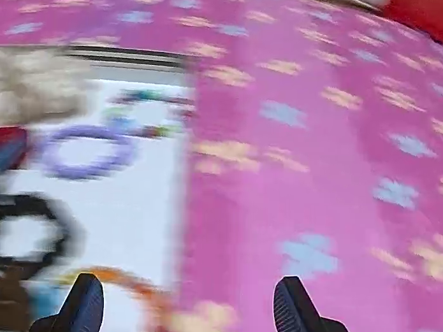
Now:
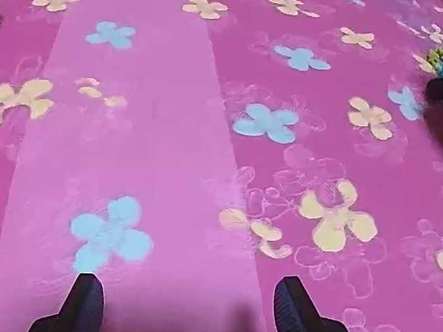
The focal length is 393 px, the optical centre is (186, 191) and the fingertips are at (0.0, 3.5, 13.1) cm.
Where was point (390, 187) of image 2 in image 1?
out of view
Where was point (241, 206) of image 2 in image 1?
[387, 248]
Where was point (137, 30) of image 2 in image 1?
[299, 111]
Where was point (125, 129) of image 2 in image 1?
[307, 186]
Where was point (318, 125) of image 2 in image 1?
[427, 197]
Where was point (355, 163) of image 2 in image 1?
out of view
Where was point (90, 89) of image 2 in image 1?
[274, 154]
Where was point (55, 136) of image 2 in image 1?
[260, 186]
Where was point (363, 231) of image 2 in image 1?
out of view
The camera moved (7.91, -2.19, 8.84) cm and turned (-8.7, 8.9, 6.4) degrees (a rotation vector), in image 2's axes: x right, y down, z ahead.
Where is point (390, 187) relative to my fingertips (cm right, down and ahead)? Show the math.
In image 1: out of view, so can't triangulate
Depth: about 21.8 cm
Right of the camera: about 12.5 cm
Down from the camera: about -0.3 cm
Offset = (right, down, depth) - fingertips = (12.5, -0.3, 21.8) - (0.0, 3.5, 13.1) = (12.5, -3.8, 8.7) cm
Would closing now pinch that exact spot? no
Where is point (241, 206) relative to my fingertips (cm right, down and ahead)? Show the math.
In image 1: (387, 248)
Lens distortion: too large to triangulate
Depth: about 19.3 cm
Right of the camera = (x - centre x) * depth / focal length = (241 - 186) * 19.3 / 393 = 2.7 cm
Down from the camera = (y - centre y) * depth / focal length = (206 - 191) * 19.3 / 393 = 0.7 cm
Offset = (right, down, depth) - fingertips = (2.7, 0.7, 19.3) - (0.0, 3.5, 13.1) = (2.7, -2.8, 6.2) cm
Would closing now pinch that exact spot? no
